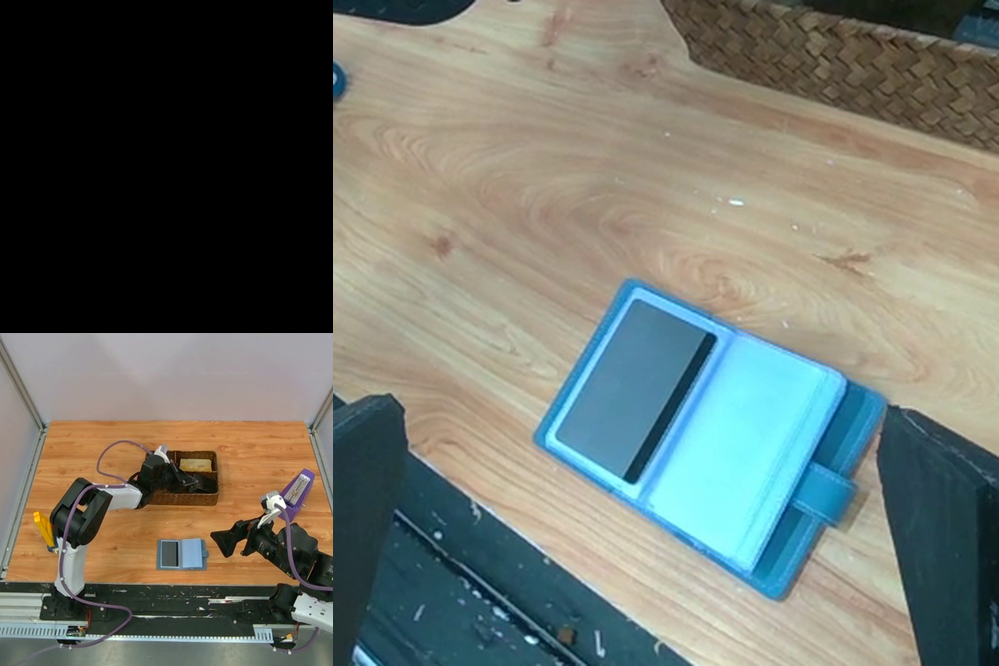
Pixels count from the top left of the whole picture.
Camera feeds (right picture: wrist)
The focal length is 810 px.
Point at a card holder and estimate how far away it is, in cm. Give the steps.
Pixel: (764, 440)
Edge pixels: (659, 523), (767, 342)
Span in the image = sqrt((767 - 659)^2 + (523 - 342)^2) = 211 px
True span: about 9.9 cm
Depth = focal length * true span / span in the image = 810 * 9.9 / 211 = 38.0 cm
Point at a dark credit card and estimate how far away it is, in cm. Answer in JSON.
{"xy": [633, 388], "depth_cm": 41.4}
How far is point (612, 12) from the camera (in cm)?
53.7
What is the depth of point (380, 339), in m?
0.511
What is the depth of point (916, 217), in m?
0.399
